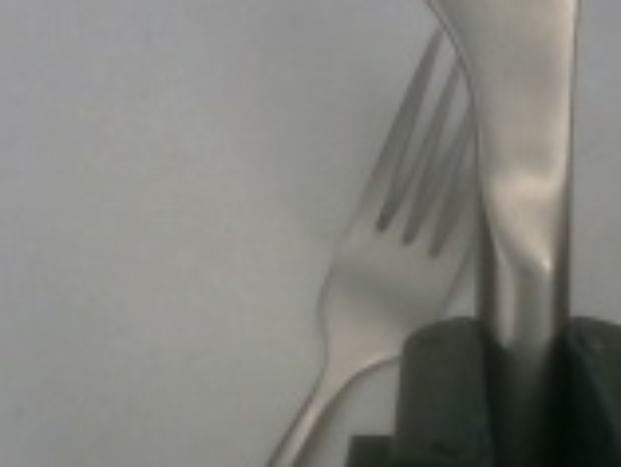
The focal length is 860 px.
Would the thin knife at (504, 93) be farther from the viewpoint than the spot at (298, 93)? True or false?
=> False.
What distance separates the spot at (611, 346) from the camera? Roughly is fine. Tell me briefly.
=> It's 0.09 m away.
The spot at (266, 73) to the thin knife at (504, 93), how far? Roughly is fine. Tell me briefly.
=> roughly 0.11 m
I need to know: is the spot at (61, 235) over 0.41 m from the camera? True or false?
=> False.
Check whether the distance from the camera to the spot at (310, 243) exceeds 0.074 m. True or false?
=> True.
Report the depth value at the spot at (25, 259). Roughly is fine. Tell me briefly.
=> Its depth is about 0.19 m.
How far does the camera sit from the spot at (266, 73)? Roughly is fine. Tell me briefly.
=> The depth is 0.19 m.
